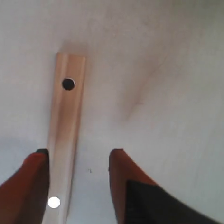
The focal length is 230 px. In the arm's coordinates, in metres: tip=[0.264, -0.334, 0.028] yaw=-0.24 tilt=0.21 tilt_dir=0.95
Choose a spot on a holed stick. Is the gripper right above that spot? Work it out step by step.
Holed stick: at (67, 114)
Spot straight below the gripper: (77, 144)
Offset right in the image ≈ -0.007 m
Offset up in the image ≈ 0.020 m
Image right, in the arm's axes = (cos(yaw), sin(yaw)) = (cos(-0.24), sin(-0.24)) = (0.971, -0.238)
Image up, in the arm's axes = (-sin(yaw), cos(yaw)) = (0.238, 0.971)
Move = offset right × image right + offset up × image up = -0.007 × (0.971, -0.238) + 0.020 × (0.238, 0.971) = (-0.002, 0.021) m
Goal = tip + move = (0.264, -0.334) + (-0.002, 0.021) = (0.262, -0.313) m
Distance to move = √((-0.002)² + 0.021²) = 0.021 m
Lined up (within 0.02 m)? 0.021 ≥ 0.02, so no
